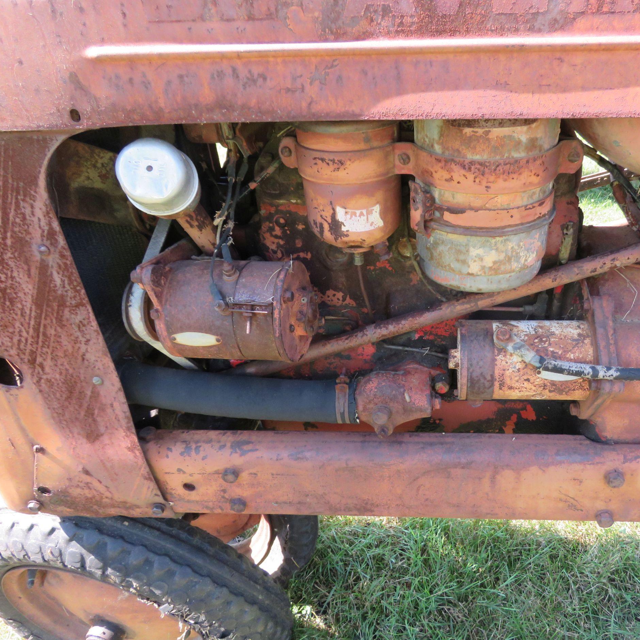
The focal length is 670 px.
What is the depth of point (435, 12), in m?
0.676
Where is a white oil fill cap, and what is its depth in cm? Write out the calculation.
Pixel: (157, 176)
Endpoints: (121, 151), (196, 205)
Size in pixels = sqrt((196 - 121)**2 + (205 - 151)**2) = 92 px
Physical size ~ 10.5 cm
Distance from the camera = focal length * physical size / size in pixels = 670 * 10.5 / 92 = 76.5 cm
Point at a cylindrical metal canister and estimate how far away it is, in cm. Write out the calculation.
Pixel: (485, 212)
Endpoints: (477, 291), (494, 120)
Size in pixels = sqrt((494 - 477)**2 + (291 - 120)**2) = 172 px
Physical size ~ 21.0 cm
Distance from the camera = focal length * physical size / size in pixels = 670 * 21.0 / 172 = 81.8 cm
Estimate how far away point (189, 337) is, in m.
0.851
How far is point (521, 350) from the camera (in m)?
0.891
